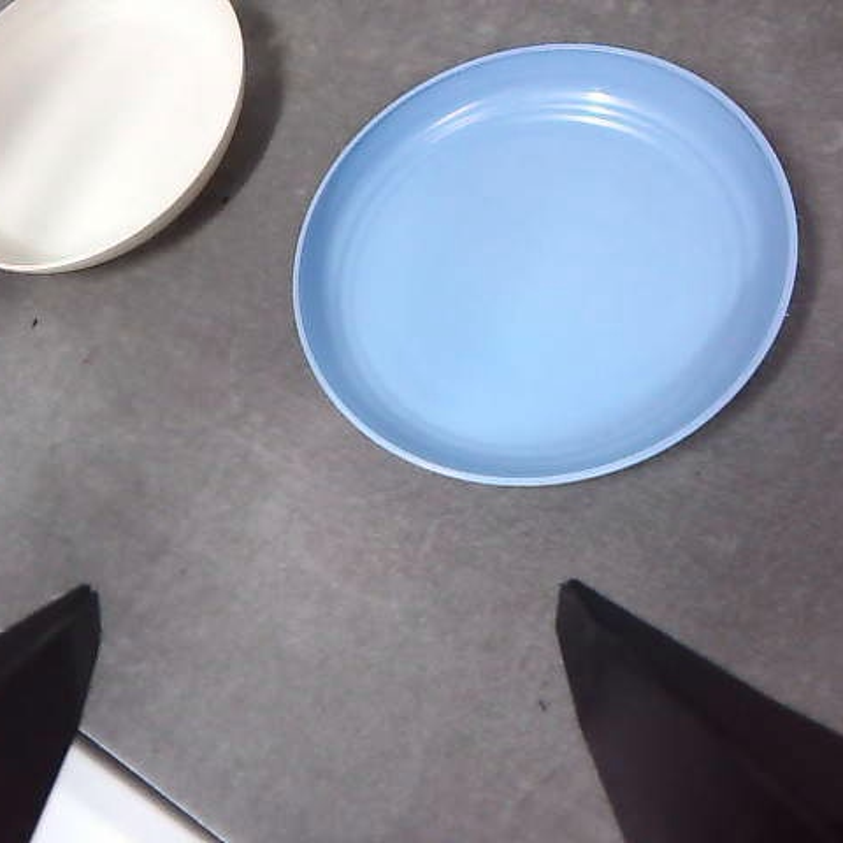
[request] What's the depth of the white plate in this frame?
[reply] 45.2 cm
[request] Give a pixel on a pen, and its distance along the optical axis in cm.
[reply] can't see any pen
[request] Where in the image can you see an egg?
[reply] no egg in view
